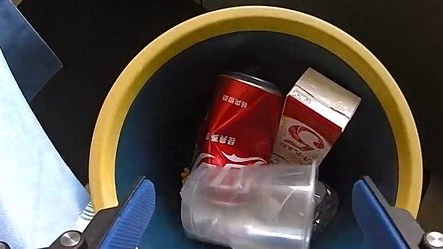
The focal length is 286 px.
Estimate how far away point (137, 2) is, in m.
0.89
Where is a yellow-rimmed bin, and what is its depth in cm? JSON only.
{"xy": [106, 122], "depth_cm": 17.1}
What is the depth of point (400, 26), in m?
0.43
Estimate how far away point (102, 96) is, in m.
0.81
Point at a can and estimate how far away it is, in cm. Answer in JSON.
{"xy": [239, 128], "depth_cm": 23.1}
